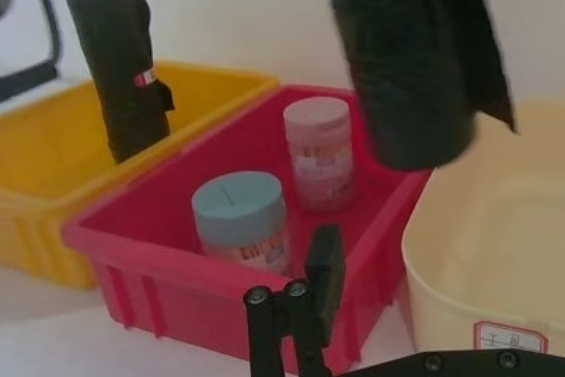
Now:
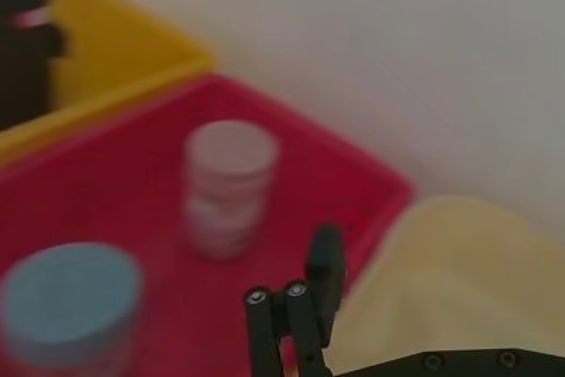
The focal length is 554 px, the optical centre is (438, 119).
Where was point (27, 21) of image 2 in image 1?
[142, 81]
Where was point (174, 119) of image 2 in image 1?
[265, 122]
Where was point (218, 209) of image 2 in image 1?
[318, 158]
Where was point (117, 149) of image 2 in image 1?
[231, 146]
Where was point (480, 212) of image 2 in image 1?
[522, 108]
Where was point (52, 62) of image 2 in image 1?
[165, 113]
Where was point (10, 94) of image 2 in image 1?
[143, 143]
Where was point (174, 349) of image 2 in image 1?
hidden
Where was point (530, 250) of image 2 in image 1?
out of view
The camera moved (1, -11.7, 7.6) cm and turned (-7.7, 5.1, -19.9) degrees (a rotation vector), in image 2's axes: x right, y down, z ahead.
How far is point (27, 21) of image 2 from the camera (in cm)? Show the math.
Same point in image 1: (142, 81)
Lens distortion: too large to triangulate
Depth ~ 34.4 cm
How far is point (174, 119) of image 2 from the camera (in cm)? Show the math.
Same point in image 1: (265, 122)
Lens distortion: small
Corrected for the turn = (265, 122) rotated by (7.7, -5.1, 19.9) degrees = (230, -24)
Disparity in y = -24 - 119 = -143 px
Pixels from centre = -24 - 119 = -143 px
Depth = (focal length * move down - pixels from centre * move ahead) / disparity = (554 * (-11.7) - (-143) * 7.6) / (-143) = (-6481.8 - (-1086.8)) / (-143) = -5395 / (-143) = 37.7 cm
